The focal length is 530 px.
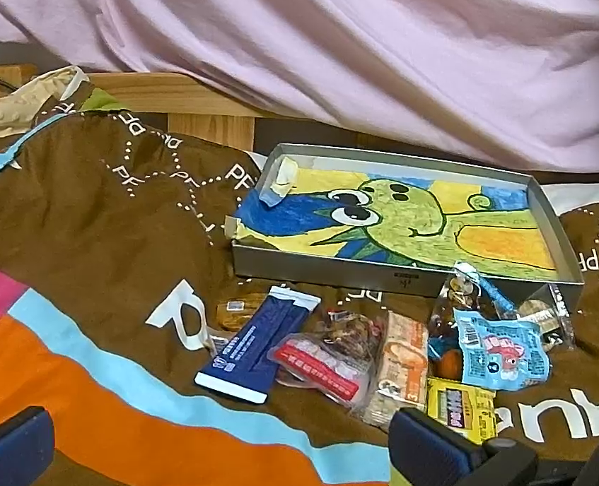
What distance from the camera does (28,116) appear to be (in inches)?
19.25

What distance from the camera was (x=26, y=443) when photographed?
4.01 inches

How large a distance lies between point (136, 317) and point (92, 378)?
0.213 feet

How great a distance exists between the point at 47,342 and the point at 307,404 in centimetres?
16.9

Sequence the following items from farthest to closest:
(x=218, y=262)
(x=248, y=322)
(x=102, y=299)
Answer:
1. (x=218, y=262)
2. (x=248, y=322)
3. (x=102, y=299)

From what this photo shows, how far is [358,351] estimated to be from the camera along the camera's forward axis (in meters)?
0.368

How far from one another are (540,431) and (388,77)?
46.3cm

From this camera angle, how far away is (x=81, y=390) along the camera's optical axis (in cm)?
27.0

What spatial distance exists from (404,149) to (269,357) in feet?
1.494

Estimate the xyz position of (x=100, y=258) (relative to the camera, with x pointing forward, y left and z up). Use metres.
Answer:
(0.382, 0.152, -0.011)

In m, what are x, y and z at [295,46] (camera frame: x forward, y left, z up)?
(0.636, -0.001, 0.251)

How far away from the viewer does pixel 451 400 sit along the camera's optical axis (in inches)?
13.29

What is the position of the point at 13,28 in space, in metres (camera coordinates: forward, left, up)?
(0.600, 0.380, 0.307)

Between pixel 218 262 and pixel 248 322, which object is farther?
pixel 218 262

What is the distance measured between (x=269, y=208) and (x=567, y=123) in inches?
17.88

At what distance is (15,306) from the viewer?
29.0 centimetres

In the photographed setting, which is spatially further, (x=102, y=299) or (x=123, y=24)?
(x=123, y=24)

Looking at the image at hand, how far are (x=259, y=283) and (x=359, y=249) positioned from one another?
11.8 centimetres

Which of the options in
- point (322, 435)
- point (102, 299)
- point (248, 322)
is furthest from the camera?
point (248, 322)

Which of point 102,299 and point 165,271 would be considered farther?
point 165,271

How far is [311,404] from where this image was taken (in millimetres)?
328

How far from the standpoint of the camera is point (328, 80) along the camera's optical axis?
2.123 feet

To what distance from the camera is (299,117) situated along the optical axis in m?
0.678
